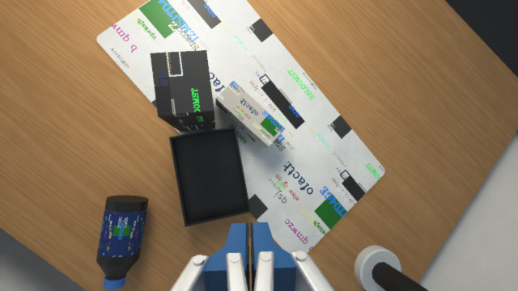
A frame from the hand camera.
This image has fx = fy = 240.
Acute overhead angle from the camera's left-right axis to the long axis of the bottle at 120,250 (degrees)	83
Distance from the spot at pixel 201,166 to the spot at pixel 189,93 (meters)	0.190
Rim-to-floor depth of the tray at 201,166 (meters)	0.027
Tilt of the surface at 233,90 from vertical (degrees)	90
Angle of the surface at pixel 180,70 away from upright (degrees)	90
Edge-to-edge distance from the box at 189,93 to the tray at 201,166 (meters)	0.006
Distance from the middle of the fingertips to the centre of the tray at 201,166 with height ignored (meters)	0.031
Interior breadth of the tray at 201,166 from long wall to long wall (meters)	0.105
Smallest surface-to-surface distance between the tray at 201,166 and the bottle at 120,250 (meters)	0.050
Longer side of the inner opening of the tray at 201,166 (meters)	0.145
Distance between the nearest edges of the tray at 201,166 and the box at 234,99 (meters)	0.010
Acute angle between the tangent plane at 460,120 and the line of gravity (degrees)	90
